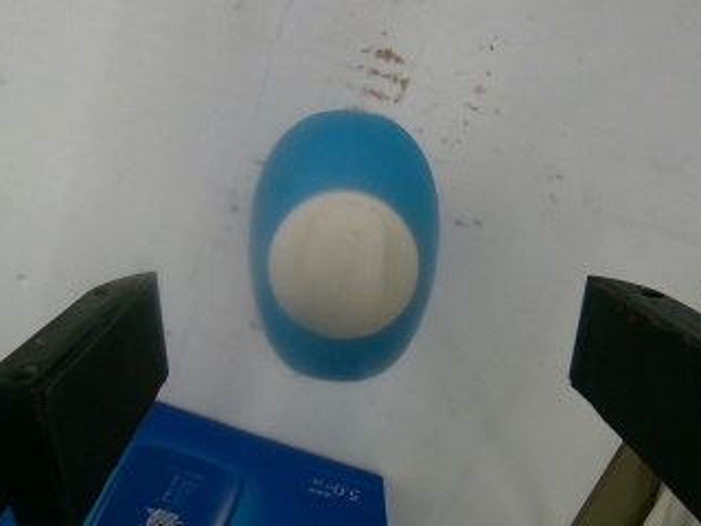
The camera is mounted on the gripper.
The depth gap between point 645,393 and the farther point 355,413 is 24.3 centimeters.
Going straight from the cream cap at 345,264 to point 14,441 covers 6.3 centimeters.
Seen from the camera, point 213,437 lies at a depth of 30.6 centimeters.
In camera coordinates, the cream cap at 345,264 has a depth of 10.0 centimeters.
The actual distance between point 478,176 and point 645,393 is close to 22.0 centimeters.
The 3D distance between point 213,437 and point 202,233 comes to 13.4 centimeters.
Going straight from point 524,408 to point 355,413 covers 11.3 centimeters.
